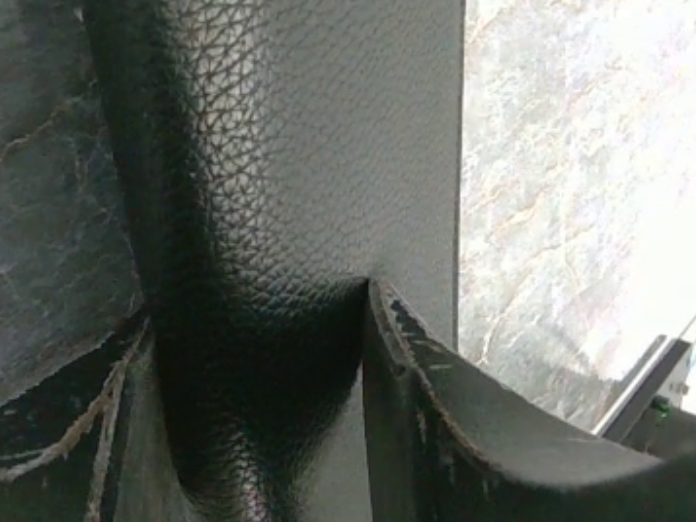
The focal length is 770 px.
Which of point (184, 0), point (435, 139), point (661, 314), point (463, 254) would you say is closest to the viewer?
point (184, 0)

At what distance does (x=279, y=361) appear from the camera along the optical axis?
0.435 ft

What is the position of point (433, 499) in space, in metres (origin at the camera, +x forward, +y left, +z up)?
(0.079, -0.008, -0.024)

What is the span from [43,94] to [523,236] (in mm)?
210

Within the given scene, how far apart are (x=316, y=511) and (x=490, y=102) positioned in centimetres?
14.2

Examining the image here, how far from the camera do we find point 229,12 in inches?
4.08

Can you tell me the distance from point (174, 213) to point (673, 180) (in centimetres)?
40.6

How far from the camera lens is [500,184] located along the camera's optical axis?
0.861 feet

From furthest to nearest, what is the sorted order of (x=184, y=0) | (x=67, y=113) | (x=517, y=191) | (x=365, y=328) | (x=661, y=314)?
(x=661, y=314), (x=517, y=191), (x=365, y=328), (x=67, y=113), (x=184, y=0)

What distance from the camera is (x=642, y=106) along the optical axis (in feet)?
1.216

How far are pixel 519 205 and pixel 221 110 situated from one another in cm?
19.2

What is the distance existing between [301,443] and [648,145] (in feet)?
1.023

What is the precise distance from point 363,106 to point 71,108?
5.1cm

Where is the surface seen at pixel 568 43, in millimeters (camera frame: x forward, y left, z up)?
(282, -80, 80)

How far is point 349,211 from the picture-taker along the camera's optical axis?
0.141 meters

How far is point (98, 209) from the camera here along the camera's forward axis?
0.429 ft

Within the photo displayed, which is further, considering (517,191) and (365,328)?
(517,191)

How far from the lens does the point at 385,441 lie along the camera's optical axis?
0.370ft

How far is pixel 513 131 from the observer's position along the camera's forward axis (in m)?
0.261

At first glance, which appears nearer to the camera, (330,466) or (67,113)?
(67,113)

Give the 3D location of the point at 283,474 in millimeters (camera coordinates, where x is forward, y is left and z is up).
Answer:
(142, 12, -39)

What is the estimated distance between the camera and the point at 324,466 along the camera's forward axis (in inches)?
6.04
